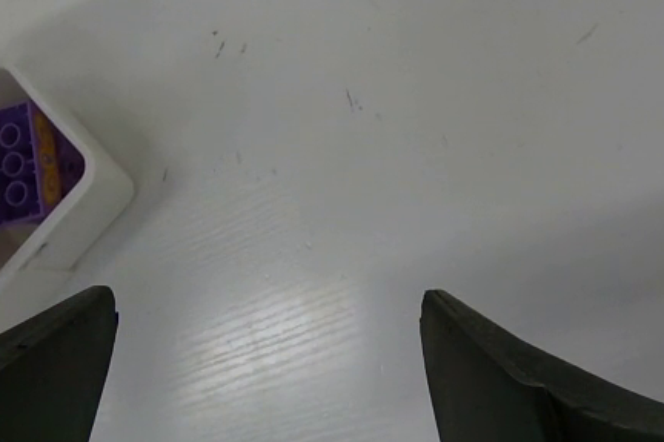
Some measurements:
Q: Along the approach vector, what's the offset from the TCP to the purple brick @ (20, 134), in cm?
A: approx. 15.8 centimetres
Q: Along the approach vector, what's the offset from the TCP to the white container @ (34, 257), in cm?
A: approx. 10.0 centimetres
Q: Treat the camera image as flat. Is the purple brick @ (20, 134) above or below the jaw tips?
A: above
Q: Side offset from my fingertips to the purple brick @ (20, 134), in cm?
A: left 13.6 centimetres
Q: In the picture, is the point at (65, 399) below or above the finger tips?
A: below
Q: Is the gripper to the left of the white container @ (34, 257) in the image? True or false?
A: false
